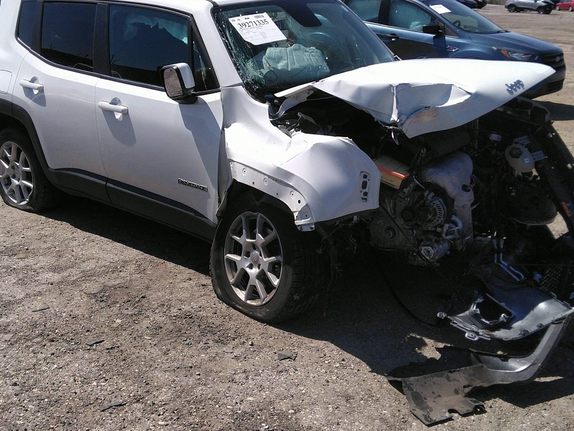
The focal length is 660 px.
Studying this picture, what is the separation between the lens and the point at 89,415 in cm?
332

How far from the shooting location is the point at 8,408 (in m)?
3.34

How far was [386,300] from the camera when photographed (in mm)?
4574

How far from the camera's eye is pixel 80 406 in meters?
3.38

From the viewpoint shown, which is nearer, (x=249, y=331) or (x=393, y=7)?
(x=249, y=331)

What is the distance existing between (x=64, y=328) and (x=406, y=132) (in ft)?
7.85

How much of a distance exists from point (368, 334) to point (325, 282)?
0.42 m

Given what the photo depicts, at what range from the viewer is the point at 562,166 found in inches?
166

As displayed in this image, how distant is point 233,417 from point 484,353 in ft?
4.74

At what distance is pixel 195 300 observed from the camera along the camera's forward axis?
14.7 feet

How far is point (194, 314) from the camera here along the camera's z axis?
14.1 ft

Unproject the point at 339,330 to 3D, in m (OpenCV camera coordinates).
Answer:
(0.33, 0.71, 4.18)

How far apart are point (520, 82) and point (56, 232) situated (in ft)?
12.7

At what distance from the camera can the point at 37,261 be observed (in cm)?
504

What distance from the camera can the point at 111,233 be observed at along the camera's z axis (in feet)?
18.4

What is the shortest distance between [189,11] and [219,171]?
114 cm

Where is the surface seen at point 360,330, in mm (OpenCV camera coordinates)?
(459, 712, 4187)

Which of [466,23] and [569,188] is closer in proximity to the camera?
[569,188]

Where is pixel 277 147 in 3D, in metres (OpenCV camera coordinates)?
(-0.06, -0.40, 3.86)

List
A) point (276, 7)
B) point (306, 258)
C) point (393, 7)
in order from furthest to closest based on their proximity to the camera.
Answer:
point (393, 7) → point (276, 7) → point (306, 258)

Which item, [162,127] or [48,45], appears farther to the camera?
[48,45]

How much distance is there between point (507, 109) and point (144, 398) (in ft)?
9.09

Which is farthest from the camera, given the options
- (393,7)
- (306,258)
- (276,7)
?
(393,7)
